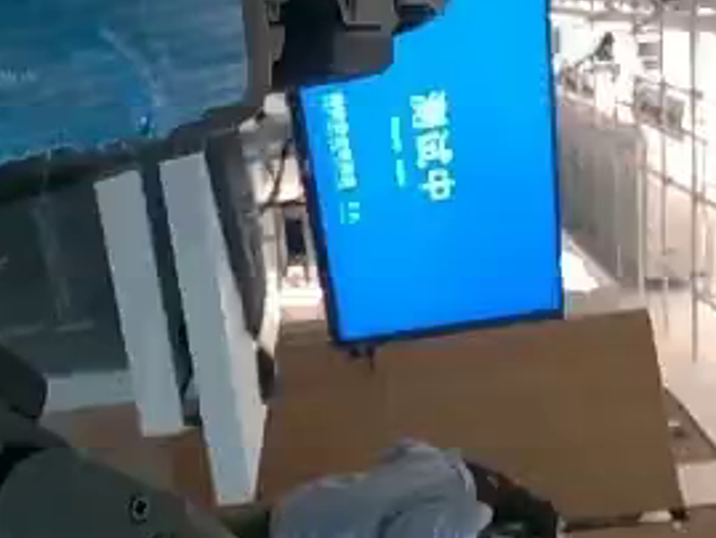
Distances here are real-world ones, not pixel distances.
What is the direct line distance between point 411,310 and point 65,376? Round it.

2 ft

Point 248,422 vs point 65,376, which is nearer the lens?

point 248,422

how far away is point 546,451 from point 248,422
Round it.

9 ft

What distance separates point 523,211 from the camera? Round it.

5 ft

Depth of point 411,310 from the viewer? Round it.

5 ft

